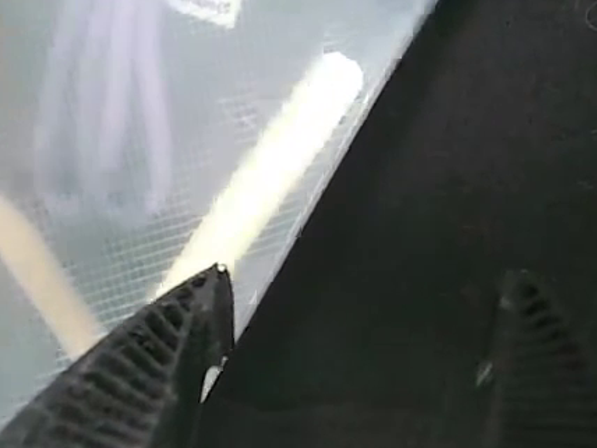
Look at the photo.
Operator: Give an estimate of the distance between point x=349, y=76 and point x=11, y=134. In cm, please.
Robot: approximately 7.5 cm
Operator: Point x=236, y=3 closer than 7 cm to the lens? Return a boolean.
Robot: false
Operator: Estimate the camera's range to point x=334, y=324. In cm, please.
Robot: approximately 15.6 cm
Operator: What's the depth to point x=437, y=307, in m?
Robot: approximately 0.156 m
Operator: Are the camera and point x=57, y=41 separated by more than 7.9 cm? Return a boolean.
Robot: true
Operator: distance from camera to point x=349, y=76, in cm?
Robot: approximately 13.4 cm
